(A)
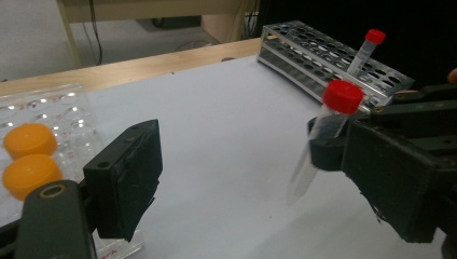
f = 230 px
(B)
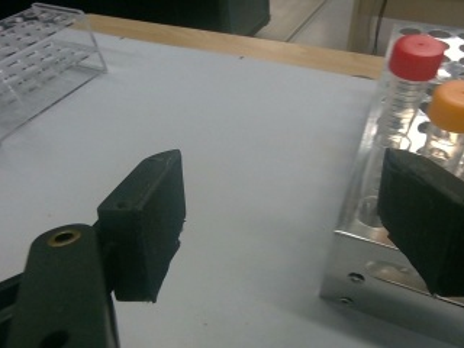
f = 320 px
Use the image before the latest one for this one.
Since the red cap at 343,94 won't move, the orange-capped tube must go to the right in the image to meet it.
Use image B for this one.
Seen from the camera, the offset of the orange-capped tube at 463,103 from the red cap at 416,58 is 1.0 cm right, 2.1 cm down and 1.4 cm back.
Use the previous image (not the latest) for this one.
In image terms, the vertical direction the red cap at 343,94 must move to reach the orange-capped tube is down.
